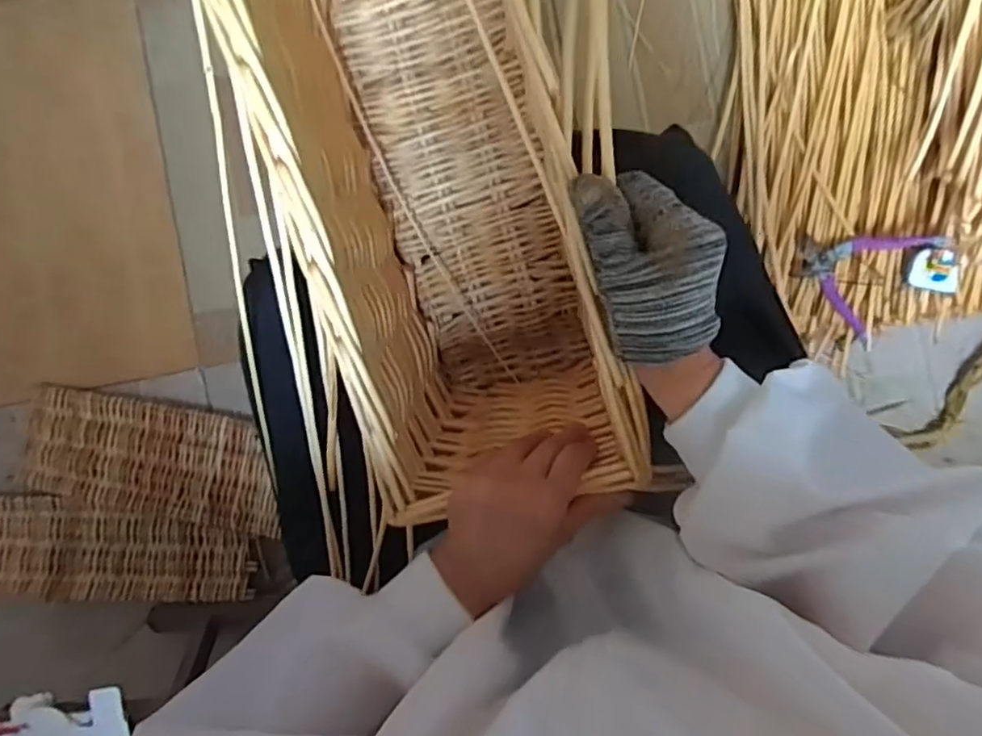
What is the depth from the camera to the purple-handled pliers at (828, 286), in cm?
75.7
